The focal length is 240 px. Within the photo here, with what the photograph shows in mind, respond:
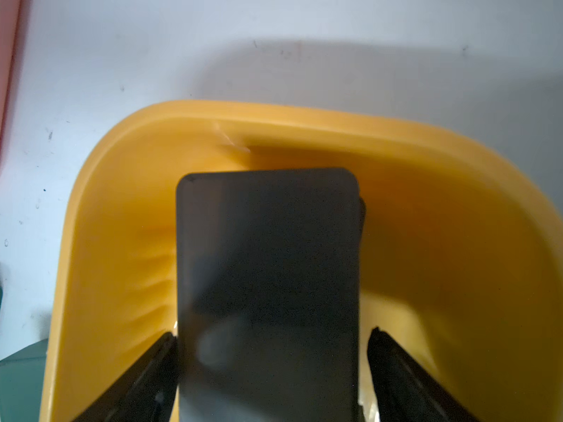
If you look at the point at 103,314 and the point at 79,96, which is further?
the point at 79,96

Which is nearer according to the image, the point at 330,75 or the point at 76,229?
the point at 76,229

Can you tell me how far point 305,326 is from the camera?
0.252ft

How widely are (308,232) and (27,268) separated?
0.233 meters

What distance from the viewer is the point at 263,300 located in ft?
0.259

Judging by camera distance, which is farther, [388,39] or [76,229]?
[388,39]

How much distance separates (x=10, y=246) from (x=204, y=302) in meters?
0.215

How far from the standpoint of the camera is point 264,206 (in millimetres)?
80

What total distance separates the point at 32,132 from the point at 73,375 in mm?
183

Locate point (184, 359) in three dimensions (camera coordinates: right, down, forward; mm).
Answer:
(-35, 49, 83)

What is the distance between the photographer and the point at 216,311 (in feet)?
0.268

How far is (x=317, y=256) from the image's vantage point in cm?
7.7

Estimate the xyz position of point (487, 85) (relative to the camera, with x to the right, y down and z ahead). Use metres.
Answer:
(0.099, -0.056, 0.118)

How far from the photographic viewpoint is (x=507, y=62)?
116 millimetres

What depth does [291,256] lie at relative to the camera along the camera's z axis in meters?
0.078

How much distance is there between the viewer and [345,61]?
130 millimetres

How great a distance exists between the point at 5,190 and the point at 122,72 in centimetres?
13.7
